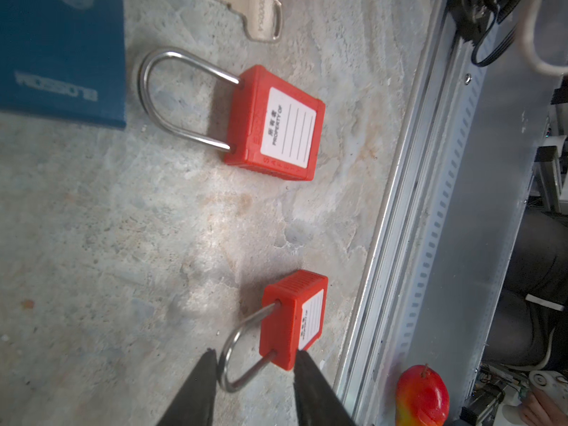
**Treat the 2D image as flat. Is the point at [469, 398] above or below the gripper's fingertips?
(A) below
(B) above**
A

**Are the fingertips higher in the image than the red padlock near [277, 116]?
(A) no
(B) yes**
A

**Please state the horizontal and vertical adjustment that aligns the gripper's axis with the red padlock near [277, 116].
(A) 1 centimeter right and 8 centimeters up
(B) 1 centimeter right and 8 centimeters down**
A

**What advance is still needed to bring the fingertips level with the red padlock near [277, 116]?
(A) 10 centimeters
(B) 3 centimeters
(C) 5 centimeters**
C

